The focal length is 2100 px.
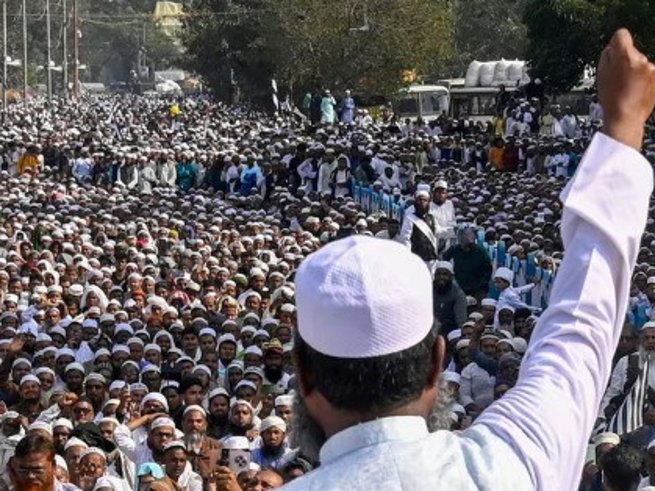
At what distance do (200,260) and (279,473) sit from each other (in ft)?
50.7

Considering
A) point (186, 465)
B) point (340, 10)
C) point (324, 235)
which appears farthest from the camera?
point (340, 10)

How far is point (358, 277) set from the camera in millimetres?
2392

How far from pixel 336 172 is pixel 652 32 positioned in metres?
13.0

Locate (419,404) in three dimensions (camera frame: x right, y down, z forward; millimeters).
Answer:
(107, 184, 2440)

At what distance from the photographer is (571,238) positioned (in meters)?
2.64

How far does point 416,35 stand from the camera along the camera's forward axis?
64.5 metres

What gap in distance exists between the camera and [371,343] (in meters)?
2.40

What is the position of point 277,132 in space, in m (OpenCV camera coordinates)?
(-1.30, -2.94, 54.38)

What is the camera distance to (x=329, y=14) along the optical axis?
2572 inches

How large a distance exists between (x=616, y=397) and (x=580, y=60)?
41.0 metres

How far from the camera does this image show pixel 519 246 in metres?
23.3

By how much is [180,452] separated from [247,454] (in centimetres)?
57

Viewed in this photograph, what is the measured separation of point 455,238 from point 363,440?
20.2 metres

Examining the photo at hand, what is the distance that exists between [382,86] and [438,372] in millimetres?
62934

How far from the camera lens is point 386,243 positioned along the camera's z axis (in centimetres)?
251

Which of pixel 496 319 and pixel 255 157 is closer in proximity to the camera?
pixel 496 319

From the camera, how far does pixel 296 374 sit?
244cm

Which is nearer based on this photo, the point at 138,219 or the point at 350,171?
the point at 138,219

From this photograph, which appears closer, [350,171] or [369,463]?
[369,463]

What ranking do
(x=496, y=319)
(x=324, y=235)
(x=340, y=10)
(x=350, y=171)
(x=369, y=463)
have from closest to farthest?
(x=369, y=463) → (x=496, y=319) → (x=324, y=235) → (x=350, y=171) → (x=340, y=10)

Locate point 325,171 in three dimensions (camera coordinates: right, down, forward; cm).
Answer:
(-3, -127, 3596)

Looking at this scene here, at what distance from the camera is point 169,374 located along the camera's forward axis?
15.2m
